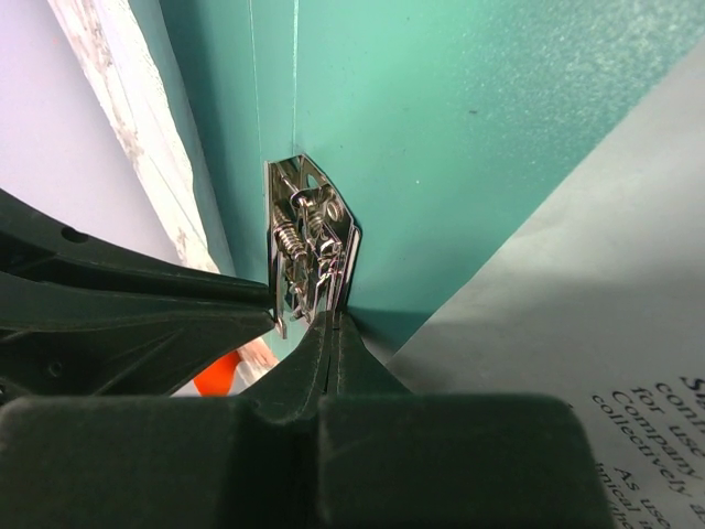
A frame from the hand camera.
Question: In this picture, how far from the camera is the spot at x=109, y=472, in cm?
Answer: Around 3.1 cm.

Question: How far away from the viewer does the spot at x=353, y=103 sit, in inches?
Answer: Looks like 3.4 in.

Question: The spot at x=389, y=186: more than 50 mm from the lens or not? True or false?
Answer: true

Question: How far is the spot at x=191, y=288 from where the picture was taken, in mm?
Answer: Estimated at 178 mm.

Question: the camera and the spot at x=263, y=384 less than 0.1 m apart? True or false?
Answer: true

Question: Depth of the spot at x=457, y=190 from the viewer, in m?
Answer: Approximately 0.071 m.

